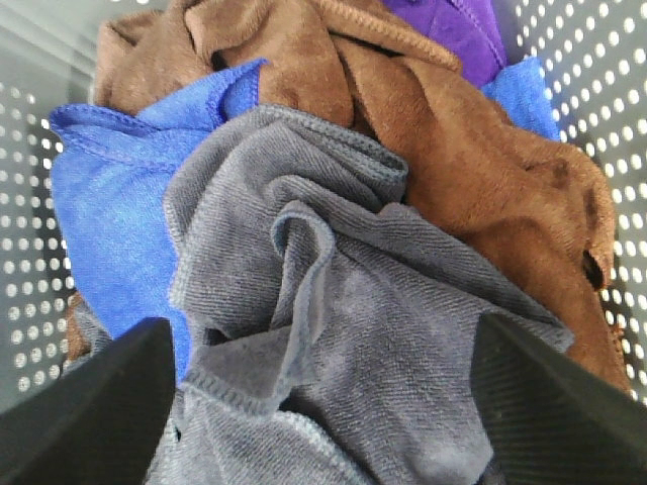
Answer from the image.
how far ahead of the gripper tips is the dark grey towel at (x=334, y=307) along its axis
Give it in inches. Something like 2.8 inches.
How much more must the gripper move forward for its fingers to be level with the purple cloth at (x=461, y=25)? Give it in inches. Around 6.7 inches to go.
Left/right offset of the brown cloth at (x=518, y=194) with respect to the end effector? Give it in inches. Probably 2.8 inches right.
The gripper needs to line up with the purple cloth at (x=461, y=25); what side-to-side move does that take? Give it in inches. 2.9 inches right, roughly.
lateral delta fingertips to the perforated grey basket at (x=589, y=45)
Give it in inches. Roughly 3.9 inches right.
How much more forward travel do the fingers need to be level with the perforated grey basket at (x=589, y=45)? Give it in inches. Something like 3.5 inches.
If I'm looking through this camera, how far away is the blue cloth at (x=117, y=164)? Give it in inches. The camera is 8.7 inches from the blue cloth at (x=117, y=164).
